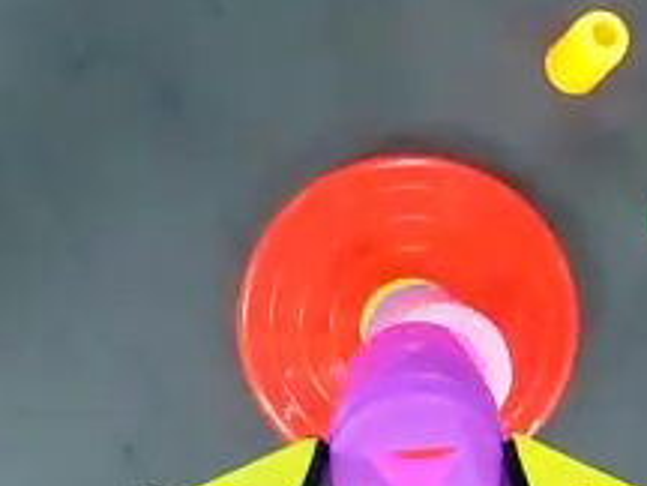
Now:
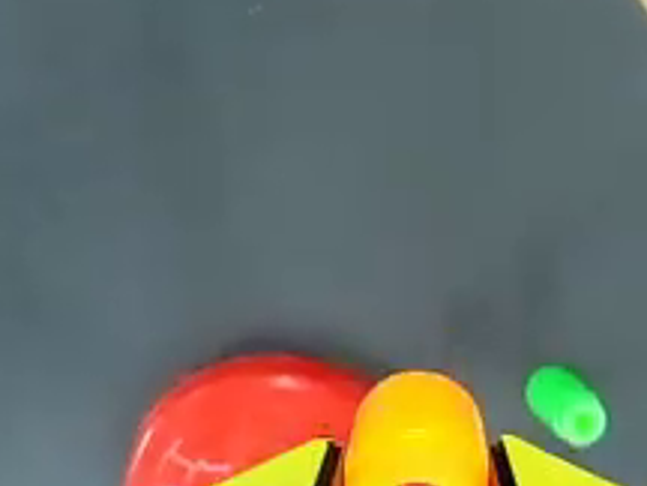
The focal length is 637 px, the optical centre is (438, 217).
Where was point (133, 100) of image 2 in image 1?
out of view
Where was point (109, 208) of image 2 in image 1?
[281, 8]
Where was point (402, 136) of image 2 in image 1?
out of view
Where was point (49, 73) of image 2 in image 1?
out of view
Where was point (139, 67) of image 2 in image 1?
out of view
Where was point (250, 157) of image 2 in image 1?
out of view
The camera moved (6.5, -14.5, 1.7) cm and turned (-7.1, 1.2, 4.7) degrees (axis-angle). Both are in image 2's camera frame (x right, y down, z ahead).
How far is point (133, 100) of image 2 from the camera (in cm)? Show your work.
Match in image 1: out of view, so can't triangulate
Estimated depth ≈ 29.9 cm
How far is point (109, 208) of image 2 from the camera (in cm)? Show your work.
Match in image 1: (281, 8)
Lens distortion: too large to triangulate
Estimated depth ≈ 29.9 cm
